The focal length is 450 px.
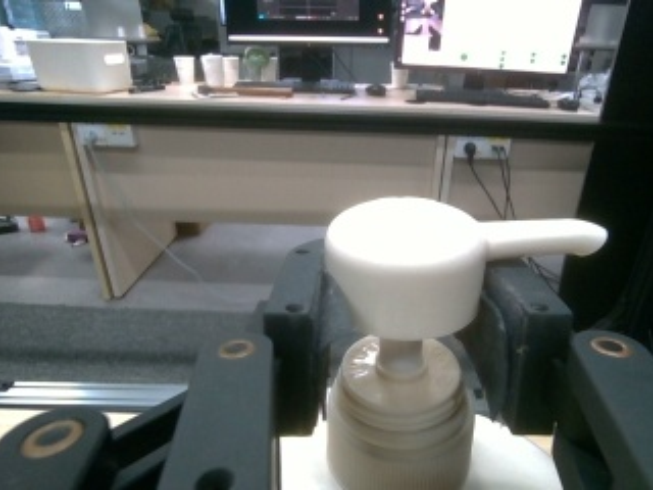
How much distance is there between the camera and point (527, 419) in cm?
7.6

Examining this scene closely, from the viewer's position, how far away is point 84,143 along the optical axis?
4.771ft

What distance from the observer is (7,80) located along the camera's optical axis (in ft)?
4.777

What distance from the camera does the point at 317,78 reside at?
1.779 m

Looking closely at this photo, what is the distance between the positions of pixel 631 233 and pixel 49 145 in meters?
1.709

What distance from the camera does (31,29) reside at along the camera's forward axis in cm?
435.7

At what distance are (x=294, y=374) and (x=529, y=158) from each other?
1418 mm

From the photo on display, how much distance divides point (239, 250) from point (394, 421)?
6.652ft

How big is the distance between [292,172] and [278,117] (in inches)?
20.89

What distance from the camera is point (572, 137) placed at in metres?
0.896

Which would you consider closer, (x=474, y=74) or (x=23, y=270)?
(x=474, y=74)

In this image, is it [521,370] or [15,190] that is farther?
[15,190]

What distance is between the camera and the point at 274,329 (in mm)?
75

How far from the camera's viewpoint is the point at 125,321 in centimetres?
161.0

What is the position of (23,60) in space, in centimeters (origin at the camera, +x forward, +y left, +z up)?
(157.3, 102.4, 62.7)

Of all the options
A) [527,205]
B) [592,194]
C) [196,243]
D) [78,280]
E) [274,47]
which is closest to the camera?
[592,194]

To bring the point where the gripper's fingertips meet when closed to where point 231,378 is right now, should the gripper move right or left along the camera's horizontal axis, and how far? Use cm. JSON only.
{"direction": "left", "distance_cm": 3.0}

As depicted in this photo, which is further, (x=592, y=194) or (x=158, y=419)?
(x=592, y=194)

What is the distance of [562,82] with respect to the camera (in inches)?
58.79

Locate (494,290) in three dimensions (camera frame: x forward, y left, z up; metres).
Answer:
(0.086, -0.033, -0.009)

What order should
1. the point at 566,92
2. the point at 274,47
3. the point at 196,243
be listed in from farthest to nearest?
the point at 196,243
the point at 274,47
the point at 566,92

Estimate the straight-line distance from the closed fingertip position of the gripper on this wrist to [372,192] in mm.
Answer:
1355

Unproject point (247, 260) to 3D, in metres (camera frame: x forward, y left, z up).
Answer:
(1.995, 0.343, -0.068)

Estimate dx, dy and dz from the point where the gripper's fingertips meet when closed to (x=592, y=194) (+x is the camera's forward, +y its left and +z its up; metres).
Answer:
(0.925, -0.635, 0.129)

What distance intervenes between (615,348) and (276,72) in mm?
1886

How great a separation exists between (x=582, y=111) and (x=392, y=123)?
76.8 centimetres

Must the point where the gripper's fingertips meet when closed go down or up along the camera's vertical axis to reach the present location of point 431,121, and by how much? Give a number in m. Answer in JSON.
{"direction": "up", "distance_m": 0.263}
